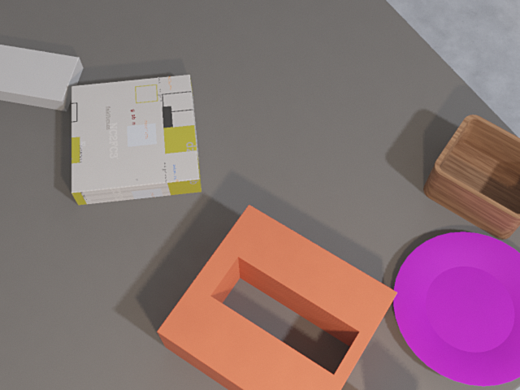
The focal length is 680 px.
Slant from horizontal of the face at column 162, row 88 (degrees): 0
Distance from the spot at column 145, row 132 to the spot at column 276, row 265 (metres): 0.244
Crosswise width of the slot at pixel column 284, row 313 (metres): 0.051
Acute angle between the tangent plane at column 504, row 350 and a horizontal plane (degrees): 24
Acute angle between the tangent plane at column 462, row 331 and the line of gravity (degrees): 90
